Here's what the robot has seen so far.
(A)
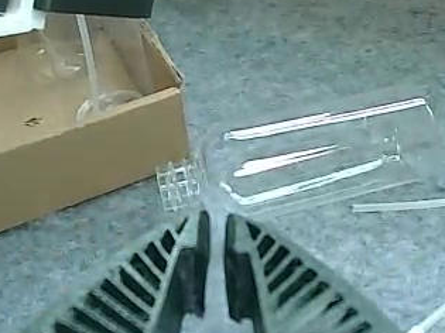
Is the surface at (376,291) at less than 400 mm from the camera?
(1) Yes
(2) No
1
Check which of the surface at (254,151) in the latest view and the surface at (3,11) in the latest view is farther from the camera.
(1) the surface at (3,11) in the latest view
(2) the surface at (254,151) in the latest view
2
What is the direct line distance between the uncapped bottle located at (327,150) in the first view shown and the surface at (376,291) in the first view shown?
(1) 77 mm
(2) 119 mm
1
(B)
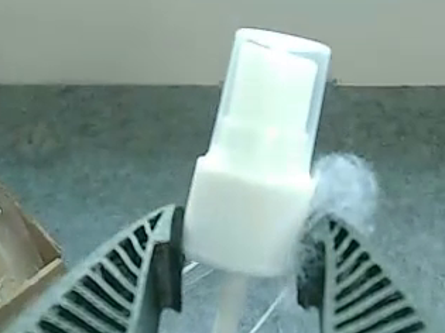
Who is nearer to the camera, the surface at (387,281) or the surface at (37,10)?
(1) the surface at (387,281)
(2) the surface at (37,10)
1
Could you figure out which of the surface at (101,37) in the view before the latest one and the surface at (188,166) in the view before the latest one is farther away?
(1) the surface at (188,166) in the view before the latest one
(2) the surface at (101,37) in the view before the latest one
2
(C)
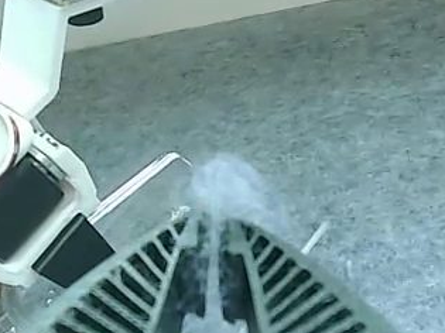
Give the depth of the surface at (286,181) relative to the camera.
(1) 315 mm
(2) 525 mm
1
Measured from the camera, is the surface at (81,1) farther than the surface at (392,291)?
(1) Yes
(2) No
2
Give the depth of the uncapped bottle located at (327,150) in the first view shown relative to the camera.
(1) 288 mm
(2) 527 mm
1
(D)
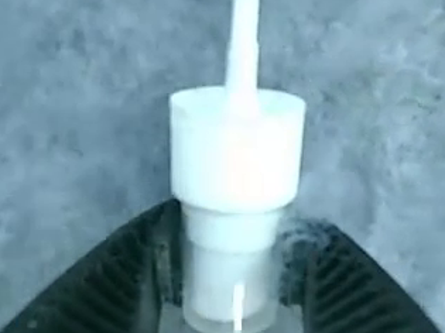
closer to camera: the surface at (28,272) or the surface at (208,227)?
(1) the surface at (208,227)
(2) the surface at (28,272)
1
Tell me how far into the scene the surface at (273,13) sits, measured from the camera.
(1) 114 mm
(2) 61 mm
1
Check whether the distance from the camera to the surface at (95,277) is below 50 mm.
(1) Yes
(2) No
2
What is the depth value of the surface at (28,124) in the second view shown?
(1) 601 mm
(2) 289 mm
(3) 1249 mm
1
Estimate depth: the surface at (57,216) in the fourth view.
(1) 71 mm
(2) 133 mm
2
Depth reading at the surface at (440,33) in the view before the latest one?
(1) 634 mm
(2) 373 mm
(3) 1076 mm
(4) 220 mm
2
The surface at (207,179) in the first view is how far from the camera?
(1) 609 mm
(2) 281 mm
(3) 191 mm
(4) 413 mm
2
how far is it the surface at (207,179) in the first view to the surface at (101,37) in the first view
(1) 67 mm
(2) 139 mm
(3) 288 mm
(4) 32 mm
2
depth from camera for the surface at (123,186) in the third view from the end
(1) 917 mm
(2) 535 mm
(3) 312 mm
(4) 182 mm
2
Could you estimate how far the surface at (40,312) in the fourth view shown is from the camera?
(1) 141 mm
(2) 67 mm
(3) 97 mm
3
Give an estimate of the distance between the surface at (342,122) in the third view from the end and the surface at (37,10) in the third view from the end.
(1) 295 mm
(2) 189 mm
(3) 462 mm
1
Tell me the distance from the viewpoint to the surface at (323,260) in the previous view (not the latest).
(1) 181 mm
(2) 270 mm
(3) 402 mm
2
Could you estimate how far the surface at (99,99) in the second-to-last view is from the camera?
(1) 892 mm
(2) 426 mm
2
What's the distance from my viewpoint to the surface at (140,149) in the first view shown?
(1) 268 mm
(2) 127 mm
1
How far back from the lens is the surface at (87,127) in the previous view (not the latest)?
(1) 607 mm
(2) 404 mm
2
